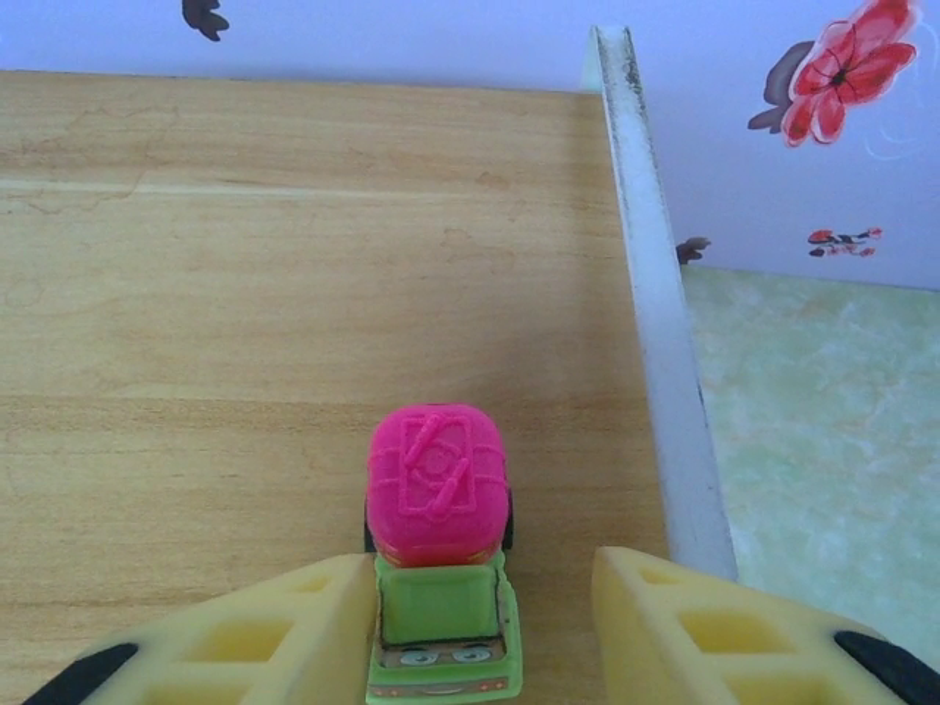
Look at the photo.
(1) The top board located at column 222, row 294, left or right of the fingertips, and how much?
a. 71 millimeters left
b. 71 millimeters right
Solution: a
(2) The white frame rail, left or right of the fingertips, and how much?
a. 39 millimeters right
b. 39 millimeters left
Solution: a
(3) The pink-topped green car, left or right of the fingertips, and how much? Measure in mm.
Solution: 7 millimeters left.
